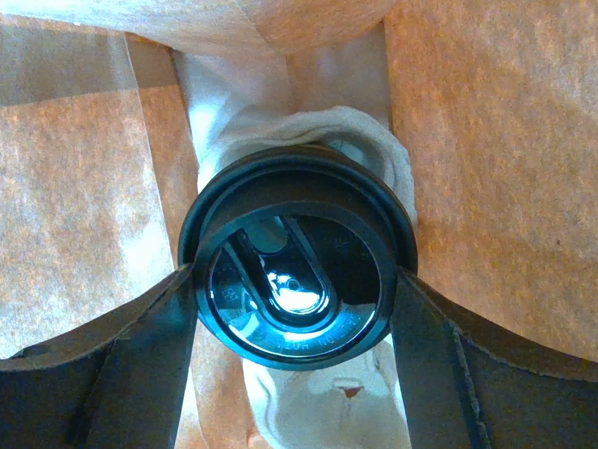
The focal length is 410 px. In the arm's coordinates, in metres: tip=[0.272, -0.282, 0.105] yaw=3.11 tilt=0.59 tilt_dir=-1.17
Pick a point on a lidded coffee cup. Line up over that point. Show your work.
Lidded coffee cup: at (299, 216)
Spot straight below the gripper: (296, 279)
Error right in the image: about 0.002 m
Error up in the image: about 0.027 m
Image right, in the arm's axes = (cos(yaw), sin(yaw)) = (cos(3.11), sin(3.11)) = (-1.000, 0.032)
Image up, in the arm's axes = (-sin(yaw), cos(yaw)) = (-0.032, -1.000)
Move = error right * image right + error up * image up = 0.002 * (-1.000, 0.032) + 0.027 * (-0.032, -1.000) = (-0.003, -0.027) m
New position = tip + move = (0.272, -0.282) + (-0.003, -0.027) = (0.269, -0.309) m
Distance to move = sqrt((-0.003)^2 + (-0.027)^2) = 0.027 m
Lined up before the move (within 0.02 m)? 0.027 >= 0.02, so no
